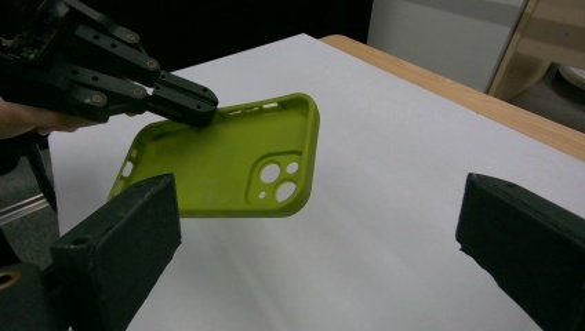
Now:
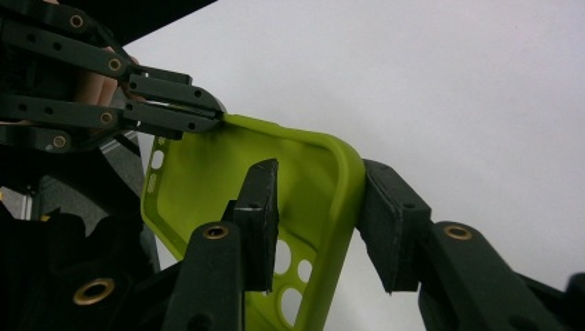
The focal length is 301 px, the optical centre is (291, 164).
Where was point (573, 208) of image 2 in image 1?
[445, 233]
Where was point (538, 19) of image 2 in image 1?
[407, 110]
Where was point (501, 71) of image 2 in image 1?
[388, 140]
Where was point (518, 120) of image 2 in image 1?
[403, 173]
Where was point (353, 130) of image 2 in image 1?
hidden
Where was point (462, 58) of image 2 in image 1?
[361, 131]
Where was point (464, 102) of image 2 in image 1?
[364, 161]
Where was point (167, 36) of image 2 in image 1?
hidden
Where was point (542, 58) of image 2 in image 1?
[413, 133]
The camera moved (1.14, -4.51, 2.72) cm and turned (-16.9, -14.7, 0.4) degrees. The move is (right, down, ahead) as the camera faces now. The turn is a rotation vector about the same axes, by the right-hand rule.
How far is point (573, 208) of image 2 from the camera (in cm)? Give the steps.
Same point in image 1: (445, 233)
Lens distortion: small
Without the rotation = (445, 233) rotated by (16.9, 14.7, -0.4) degrees = (554, 145)
Disparity in y = 145 - 208 = -63 px
Pixels from centre = 145 - 164 = -19 px
Depth = (focal length * move down - pixels from centre * move ahead) / disparity = (301 * (-4.51) - (-19) * 2.72) / (-63) = (-1357.51 - (-51.68)) / (-63) = -1305.83 / (-63) = 20.7 cm
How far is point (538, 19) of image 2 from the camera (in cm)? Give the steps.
Same point in image 1: (407, 110)
Lens distortion: small
Without the rotation = (407, 110) rotated by (16.9, 14.7, -0.4) degrees = (529, -10)
Disparity in y = -10 - 19 = -29 px
Pixels from centre = -10 - 164 = -174 px
Depth = (focal length * move down - pixels from centre * move ahead) / disparity = (301 * (-4.51) - (-174) * 2.72) / (-29) = (-1357.51 - (-473.28)) / (-29) = -884.23 / (-29) = 30.5 cm
